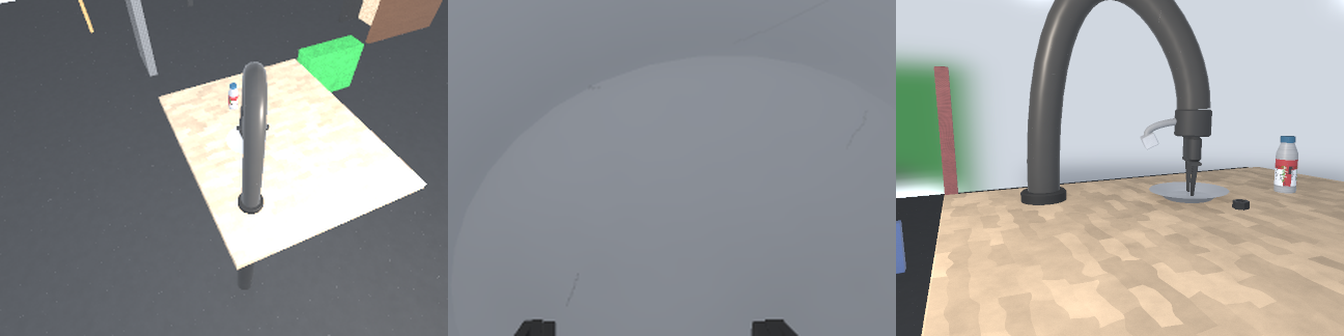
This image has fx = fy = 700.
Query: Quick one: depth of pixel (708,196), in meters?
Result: 0.117 m
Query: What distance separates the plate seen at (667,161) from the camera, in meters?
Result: 0.113 m
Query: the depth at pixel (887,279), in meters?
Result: 0.127 m
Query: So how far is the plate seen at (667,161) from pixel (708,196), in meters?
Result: 0.009 m
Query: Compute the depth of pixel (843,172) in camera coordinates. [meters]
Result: 0.117 m
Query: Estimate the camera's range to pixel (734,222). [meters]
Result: 0.119 m
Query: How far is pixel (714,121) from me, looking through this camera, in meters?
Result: 0.111 m
